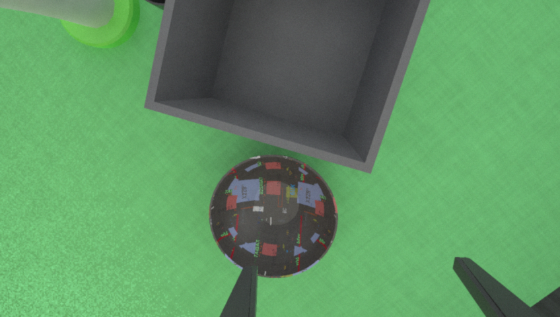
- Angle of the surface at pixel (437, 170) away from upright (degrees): 90
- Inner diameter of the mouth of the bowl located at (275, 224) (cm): 13.7
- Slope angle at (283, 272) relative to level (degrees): 78
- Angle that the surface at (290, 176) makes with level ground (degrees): 39
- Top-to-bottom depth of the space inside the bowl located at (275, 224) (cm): 5.3
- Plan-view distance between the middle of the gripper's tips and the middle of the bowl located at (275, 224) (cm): 9.7
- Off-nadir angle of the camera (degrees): 11
